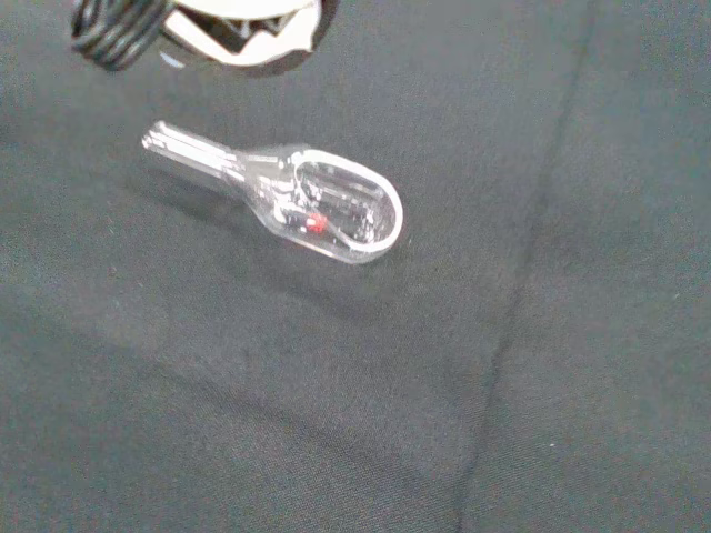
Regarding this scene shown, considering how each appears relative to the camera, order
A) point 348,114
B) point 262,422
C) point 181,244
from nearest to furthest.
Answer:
point 262,422
point 181,244
point 348,114

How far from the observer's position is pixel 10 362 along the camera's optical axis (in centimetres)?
23.7

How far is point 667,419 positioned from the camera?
260 mm

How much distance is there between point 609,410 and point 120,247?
0.20 m

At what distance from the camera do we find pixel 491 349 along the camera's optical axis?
0.863ft

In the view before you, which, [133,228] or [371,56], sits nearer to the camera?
[133,228]

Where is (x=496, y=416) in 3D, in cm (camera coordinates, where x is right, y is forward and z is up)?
(5.1, 25.1, -5.5)

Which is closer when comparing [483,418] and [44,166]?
[483,418]

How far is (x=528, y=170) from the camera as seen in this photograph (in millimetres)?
304

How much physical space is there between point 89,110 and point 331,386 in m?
0.16

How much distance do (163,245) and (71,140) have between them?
62 mm

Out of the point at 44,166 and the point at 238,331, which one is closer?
the point at 238,331

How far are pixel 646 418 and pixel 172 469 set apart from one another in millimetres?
174

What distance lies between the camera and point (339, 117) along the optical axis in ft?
1.00

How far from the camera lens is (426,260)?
0.28 m

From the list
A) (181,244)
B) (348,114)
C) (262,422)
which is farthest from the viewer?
(348,114)

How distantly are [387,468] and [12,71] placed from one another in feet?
0.74

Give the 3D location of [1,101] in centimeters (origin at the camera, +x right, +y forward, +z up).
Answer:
(-14.8, 28.4, 6.9)

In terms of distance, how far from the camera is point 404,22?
0.34m

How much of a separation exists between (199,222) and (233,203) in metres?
0.02

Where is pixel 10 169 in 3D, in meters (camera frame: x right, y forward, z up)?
(-0.137, 0.270, 0.039)

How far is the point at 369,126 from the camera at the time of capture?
304 mm

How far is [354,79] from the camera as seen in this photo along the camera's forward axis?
0.31m
